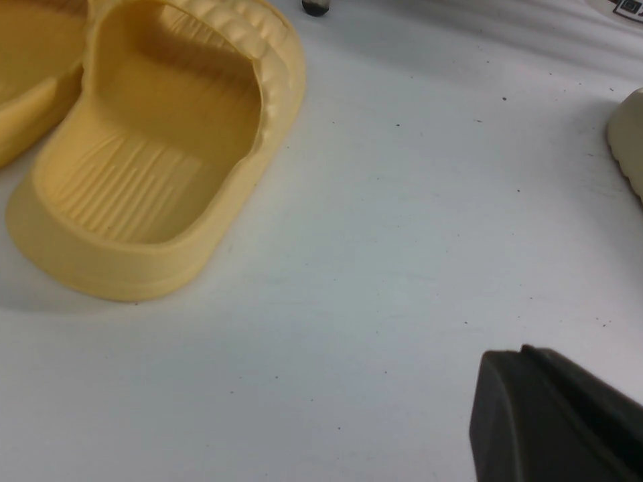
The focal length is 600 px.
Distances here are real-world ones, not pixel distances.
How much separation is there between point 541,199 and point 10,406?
0.991 ft

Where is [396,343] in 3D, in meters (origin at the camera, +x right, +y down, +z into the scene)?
(0.032, 0.044, 0.262)

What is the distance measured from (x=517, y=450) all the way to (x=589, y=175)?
35.5 centimetres

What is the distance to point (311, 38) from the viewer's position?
43.8 centimetres

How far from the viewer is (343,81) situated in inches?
16.03

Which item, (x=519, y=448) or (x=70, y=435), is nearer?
(x=519, y=448)

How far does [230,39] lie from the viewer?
10.87 inches

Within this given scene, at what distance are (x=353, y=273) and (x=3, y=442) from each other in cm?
16.0

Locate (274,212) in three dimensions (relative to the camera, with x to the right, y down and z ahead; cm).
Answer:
(-2.3, -1.4, 29.9)

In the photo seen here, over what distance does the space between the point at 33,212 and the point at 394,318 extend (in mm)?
155

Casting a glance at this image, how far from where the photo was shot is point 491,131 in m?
0.41

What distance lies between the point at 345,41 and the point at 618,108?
20.3 centimetres

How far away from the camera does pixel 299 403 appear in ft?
0.75

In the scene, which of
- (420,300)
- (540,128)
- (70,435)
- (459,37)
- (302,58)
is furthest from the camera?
(459,37)

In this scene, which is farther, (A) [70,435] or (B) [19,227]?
(B) [19,227]

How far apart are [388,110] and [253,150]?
144 millimetres

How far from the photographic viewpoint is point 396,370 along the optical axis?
252 millimetres

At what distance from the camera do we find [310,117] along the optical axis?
1.203ft

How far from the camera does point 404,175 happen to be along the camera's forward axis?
0.35 m

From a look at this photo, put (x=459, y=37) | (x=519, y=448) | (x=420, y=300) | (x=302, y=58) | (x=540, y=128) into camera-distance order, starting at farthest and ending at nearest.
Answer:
(x=459, y=37) → (x=540, y=128) → (x=302, y=58) → (x=420, y=300) → (x=519, y=448)

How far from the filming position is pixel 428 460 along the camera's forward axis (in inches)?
8.95

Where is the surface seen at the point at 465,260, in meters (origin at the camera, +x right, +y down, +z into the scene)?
(0.073, 0.010, 0.313)

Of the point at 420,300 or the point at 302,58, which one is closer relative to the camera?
the point at 420,300
